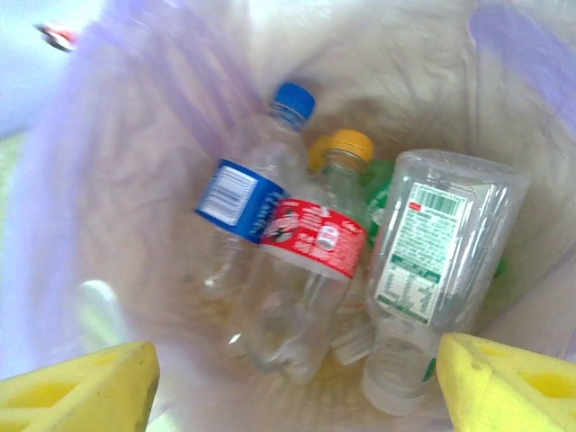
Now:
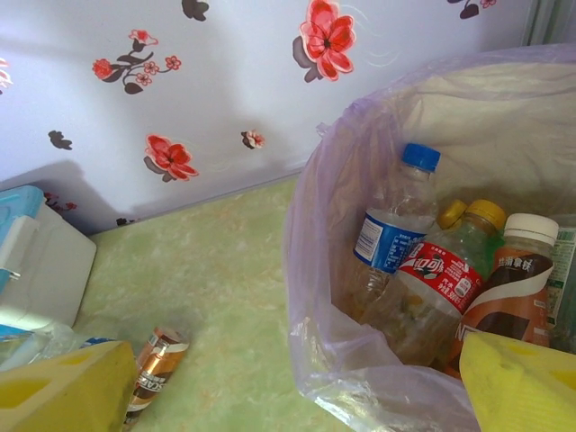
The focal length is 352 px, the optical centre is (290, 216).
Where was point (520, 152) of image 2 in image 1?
[387, 57]
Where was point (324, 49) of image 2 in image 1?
out of view
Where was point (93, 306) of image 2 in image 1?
out of view
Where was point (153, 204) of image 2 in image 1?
out of view
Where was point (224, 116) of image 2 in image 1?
out of view
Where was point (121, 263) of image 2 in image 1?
out of view
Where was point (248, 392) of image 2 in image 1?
hidden
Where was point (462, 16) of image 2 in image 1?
out of view
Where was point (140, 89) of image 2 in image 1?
out of view
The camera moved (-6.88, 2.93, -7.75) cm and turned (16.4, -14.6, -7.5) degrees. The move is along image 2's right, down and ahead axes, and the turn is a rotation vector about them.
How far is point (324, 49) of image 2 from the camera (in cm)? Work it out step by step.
Match in image 1: out of view, so can't triangulate
Depth: about 48.7 cm
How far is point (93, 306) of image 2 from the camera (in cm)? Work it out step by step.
Match in image 1: out of view, so can't triangulate
Depth: about 65.5 cm
